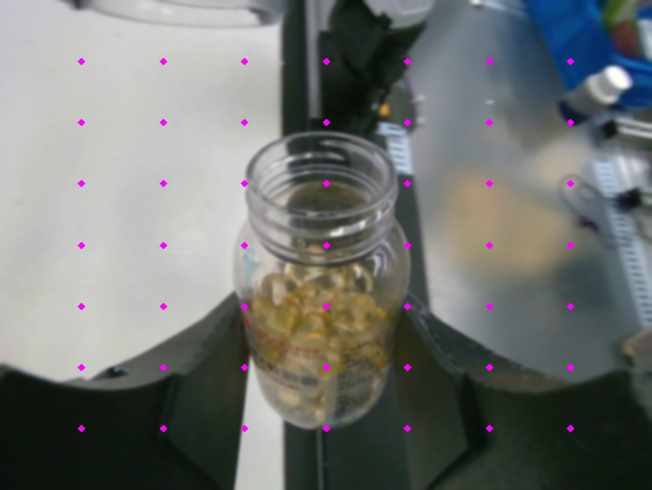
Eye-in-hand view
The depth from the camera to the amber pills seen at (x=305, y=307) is 4 inches.
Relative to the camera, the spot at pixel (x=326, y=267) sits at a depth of 4 inches.
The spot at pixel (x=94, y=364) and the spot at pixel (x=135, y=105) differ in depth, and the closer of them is the spot at pixel (x=94, y=364).
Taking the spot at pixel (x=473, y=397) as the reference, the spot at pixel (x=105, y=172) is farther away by 12 inches.
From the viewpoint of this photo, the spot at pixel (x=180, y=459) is 3 inches away.
